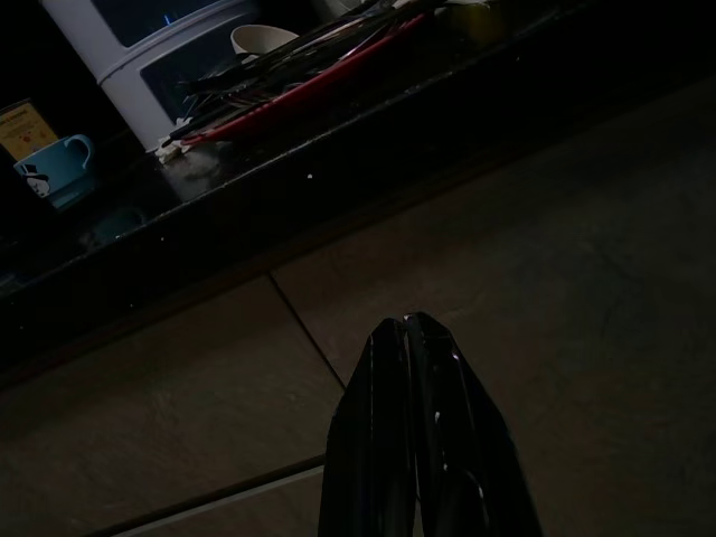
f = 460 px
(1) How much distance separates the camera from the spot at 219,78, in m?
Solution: 0.336 m.
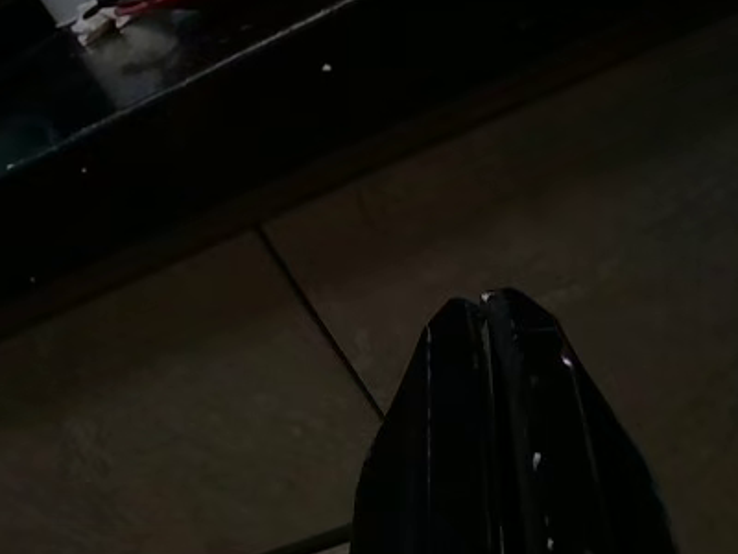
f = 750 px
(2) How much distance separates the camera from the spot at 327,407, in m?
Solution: 0.340 m.
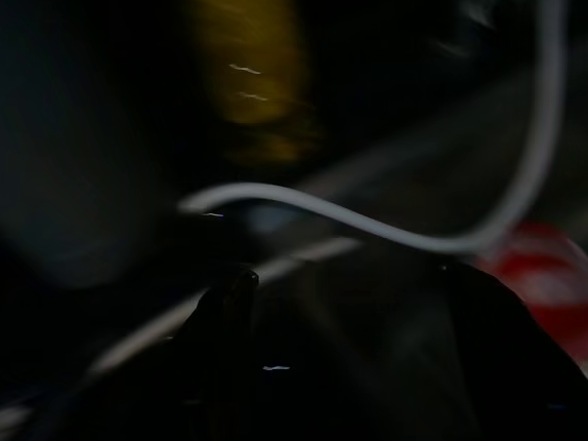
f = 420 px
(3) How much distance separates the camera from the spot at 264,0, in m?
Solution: 0.268 m.
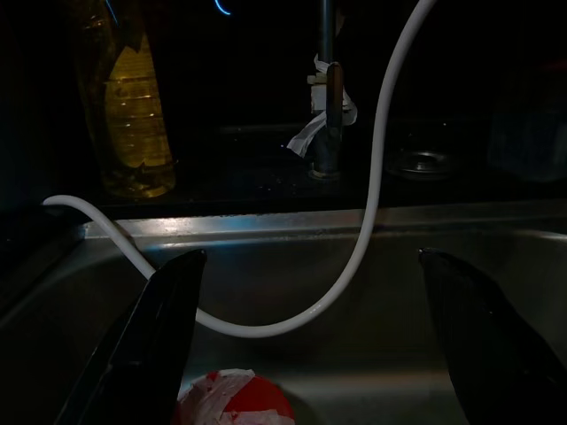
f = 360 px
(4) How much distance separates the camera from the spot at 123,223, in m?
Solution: 0.354 m.
